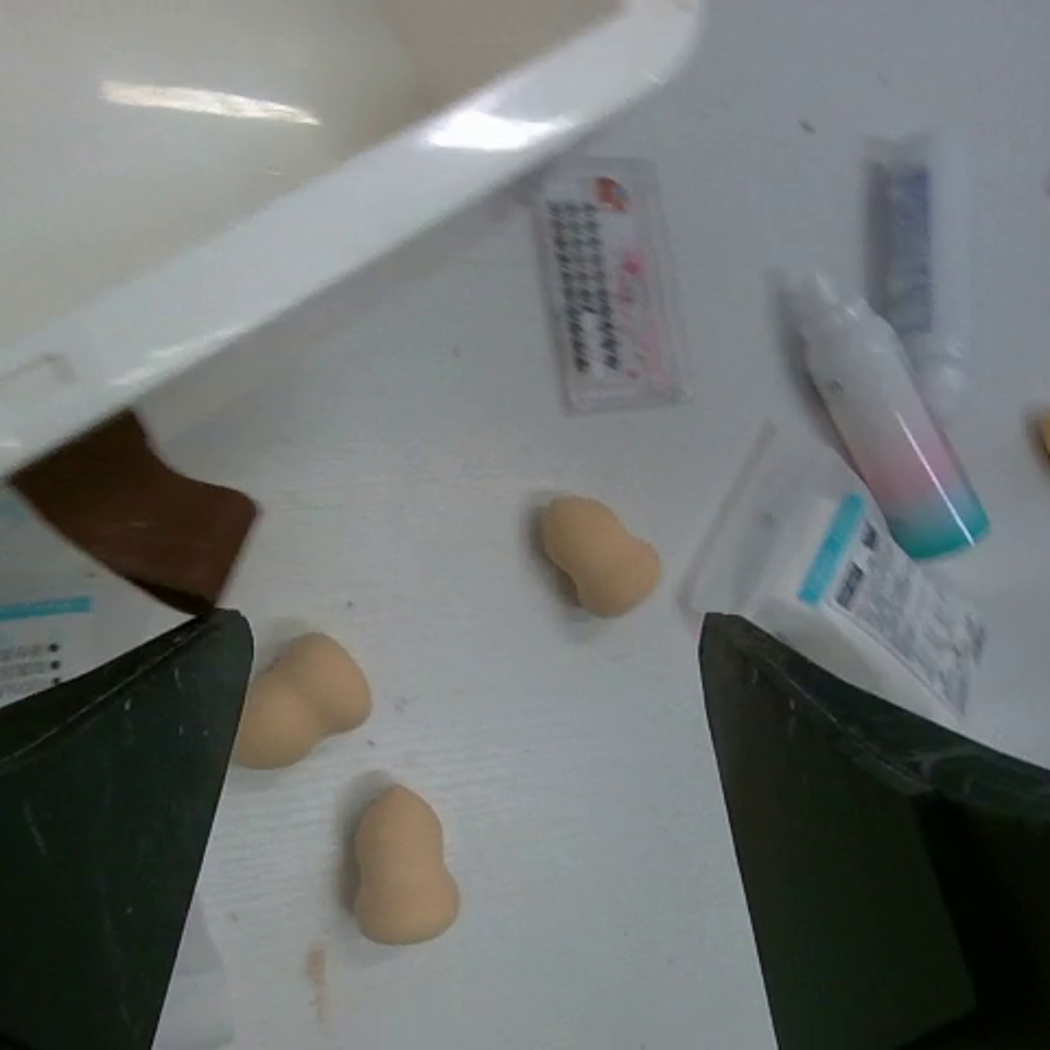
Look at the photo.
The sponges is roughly 3.5 centimeters across.
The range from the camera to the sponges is 31.3 centimeters.
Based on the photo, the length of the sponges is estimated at 5.5 centimeters.
